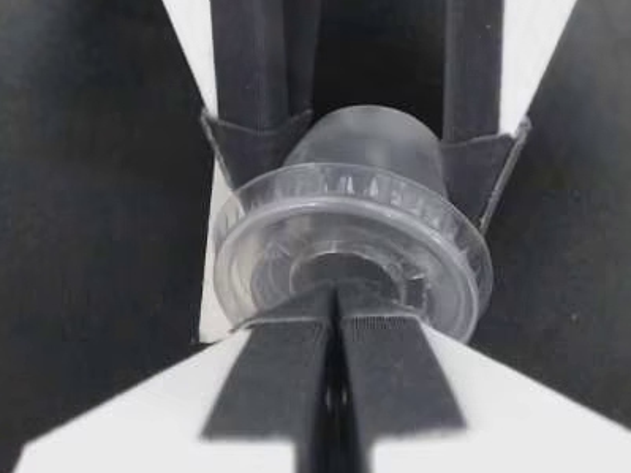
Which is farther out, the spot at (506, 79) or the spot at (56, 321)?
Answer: spot at (56, 321)
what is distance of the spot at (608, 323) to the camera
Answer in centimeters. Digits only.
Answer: 18.6
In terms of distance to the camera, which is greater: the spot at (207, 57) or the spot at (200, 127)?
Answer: spot at (200, 127)
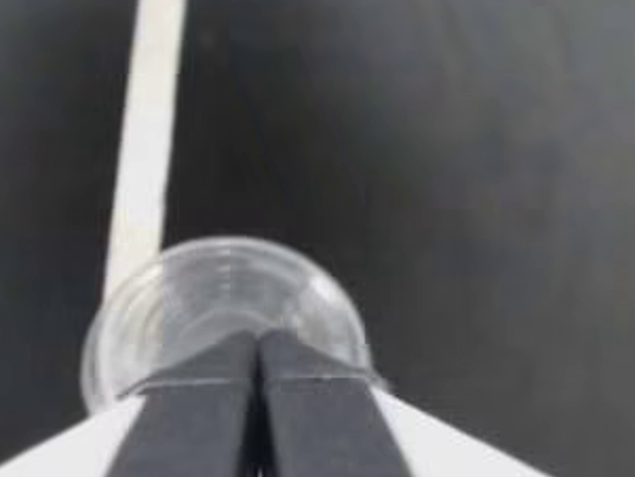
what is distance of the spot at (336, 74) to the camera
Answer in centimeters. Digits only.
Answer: 27.9
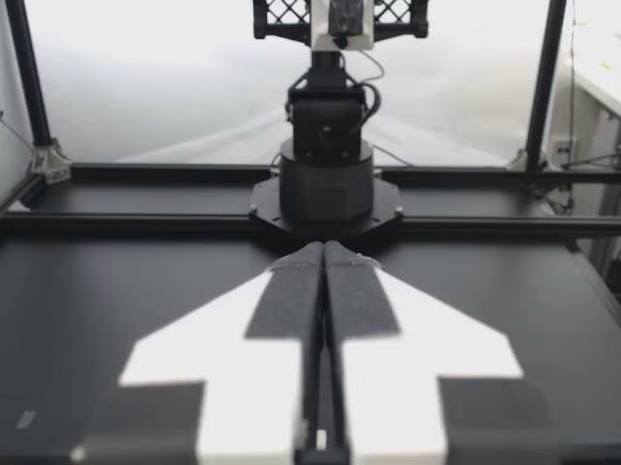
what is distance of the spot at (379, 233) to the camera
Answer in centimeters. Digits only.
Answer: 76.9
